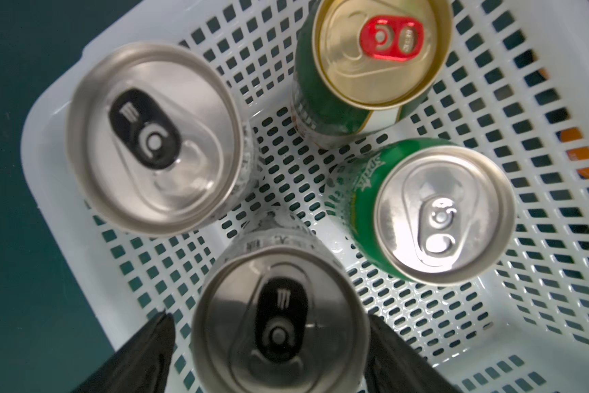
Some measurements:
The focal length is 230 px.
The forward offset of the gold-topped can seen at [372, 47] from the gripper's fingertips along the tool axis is 4.4 cm.
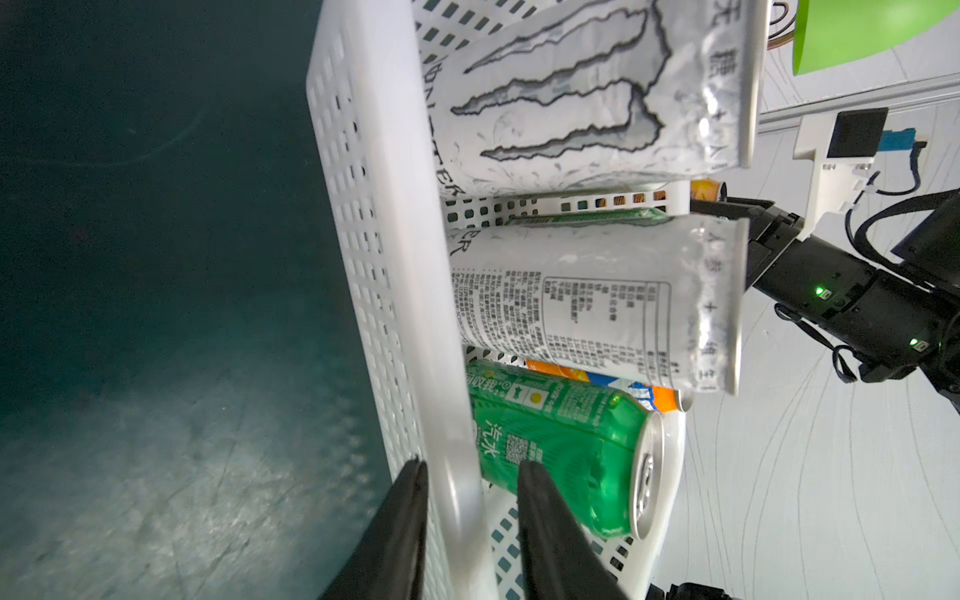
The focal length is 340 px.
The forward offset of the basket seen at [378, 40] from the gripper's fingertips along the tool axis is 0.7 cm.
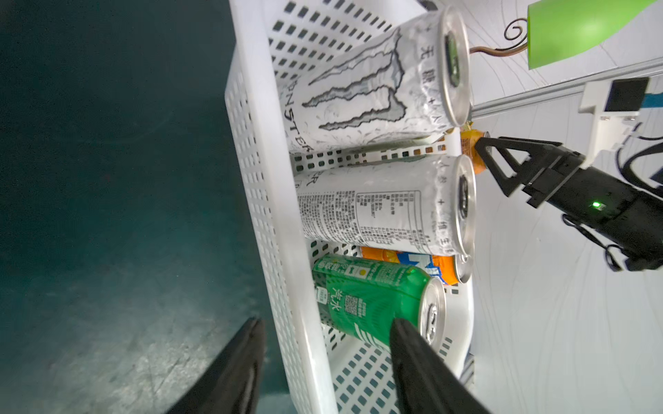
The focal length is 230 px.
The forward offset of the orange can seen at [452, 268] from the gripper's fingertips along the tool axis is 10.2 cm.
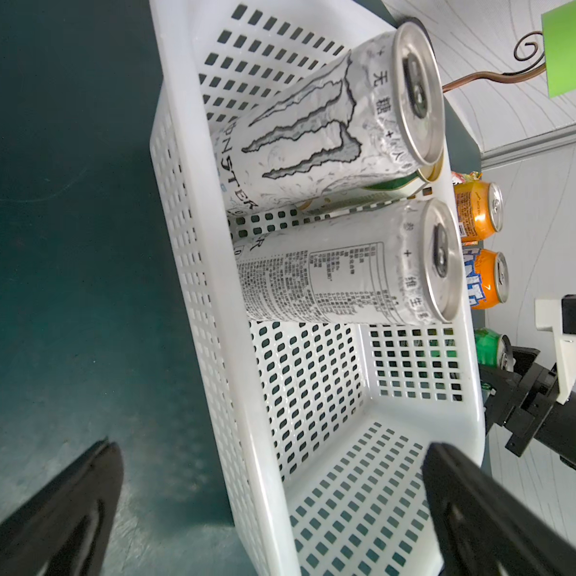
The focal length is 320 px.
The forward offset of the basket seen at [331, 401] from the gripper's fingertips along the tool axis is 16.4 cm.
